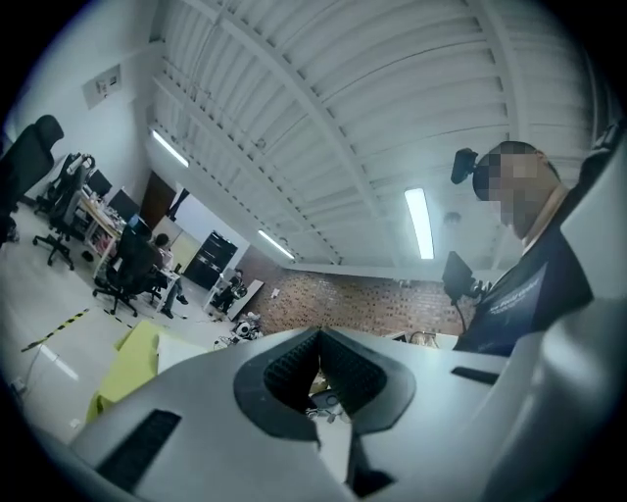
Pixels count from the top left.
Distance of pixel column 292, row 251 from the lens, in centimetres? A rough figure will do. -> Approx. 462 centimetres.
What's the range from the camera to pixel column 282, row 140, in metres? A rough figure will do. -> Approx. 1.69 metres.
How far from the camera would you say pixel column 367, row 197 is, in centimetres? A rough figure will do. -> Approx. 175 centimetres.
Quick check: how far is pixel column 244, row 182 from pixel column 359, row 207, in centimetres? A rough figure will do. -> Approx. 236 centimetres.
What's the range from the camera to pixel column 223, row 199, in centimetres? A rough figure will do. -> Approx. 327 centimetres.
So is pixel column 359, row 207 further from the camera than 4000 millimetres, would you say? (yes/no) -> No.
